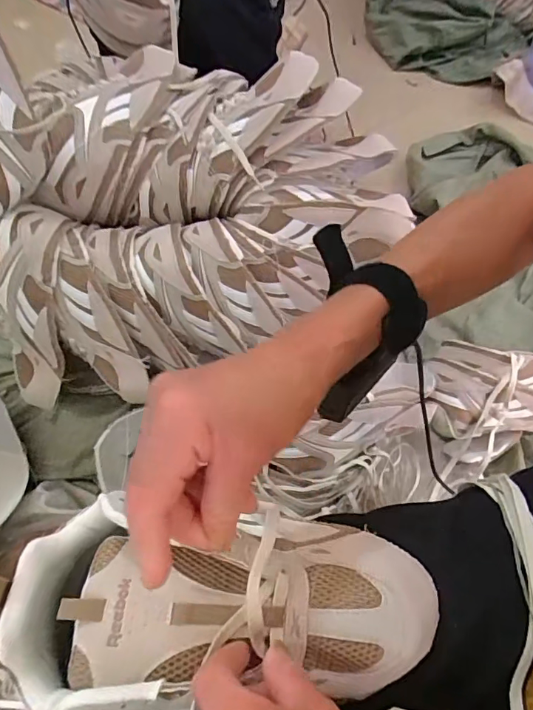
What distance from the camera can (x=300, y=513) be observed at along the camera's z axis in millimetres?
534

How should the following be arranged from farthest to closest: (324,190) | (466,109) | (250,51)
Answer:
(466,109), (250,51), (324,190)

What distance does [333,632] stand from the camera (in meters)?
0.26

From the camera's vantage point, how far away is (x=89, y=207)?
1.859 ft

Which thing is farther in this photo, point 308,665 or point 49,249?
point 49,249

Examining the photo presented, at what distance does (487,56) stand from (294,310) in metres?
1.36

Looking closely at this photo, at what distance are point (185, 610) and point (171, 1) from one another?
0.80 meters

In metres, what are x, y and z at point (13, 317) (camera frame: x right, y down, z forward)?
(-0.275, -0.040, 0.543)

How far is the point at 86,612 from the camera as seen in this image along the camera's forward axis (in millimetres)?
263

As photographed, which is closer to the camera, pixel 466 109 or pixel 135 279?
pixel 135 279

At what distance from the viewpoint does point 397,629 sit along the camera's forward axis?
0.26 meters

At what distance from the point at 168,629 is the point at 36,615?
0.08 m

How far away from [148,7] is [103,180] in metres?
0.33

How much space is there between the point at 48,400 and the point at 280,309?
300mm

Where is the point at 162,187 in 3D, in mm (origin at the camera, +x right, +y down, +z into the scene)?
(-118, -192, 569)

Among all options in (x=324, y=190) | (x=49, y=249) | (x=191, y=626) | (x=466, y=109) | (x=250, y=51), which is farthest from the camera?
(x=466, y=109)

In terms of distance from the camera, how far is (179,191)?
0.57m

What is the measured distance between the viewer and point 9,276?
514 millimetres

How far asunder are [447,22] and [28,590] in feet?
5.79

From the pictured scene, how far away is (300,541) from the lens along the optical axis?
0.998 ft

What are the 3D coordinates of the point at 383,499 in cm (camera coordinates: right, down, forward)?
(16.8, 20.7, 65.7)

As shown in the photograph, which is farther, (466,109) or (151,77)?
(466,109)

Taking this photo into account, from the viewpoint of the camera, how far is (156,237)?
1.784 feet
